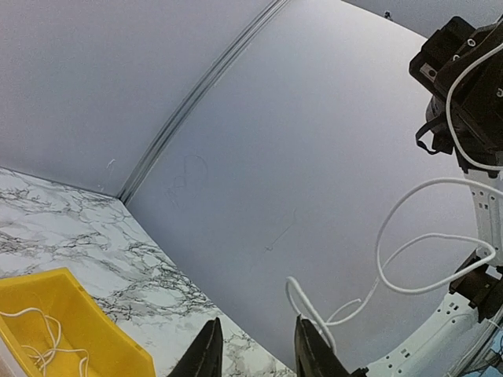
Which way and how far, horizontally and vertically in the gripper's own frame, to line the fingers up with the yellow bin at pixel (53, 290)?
left 22.3cm and down 10.0cm

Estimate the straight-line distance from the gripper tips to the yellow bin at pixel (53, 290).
26.1cm

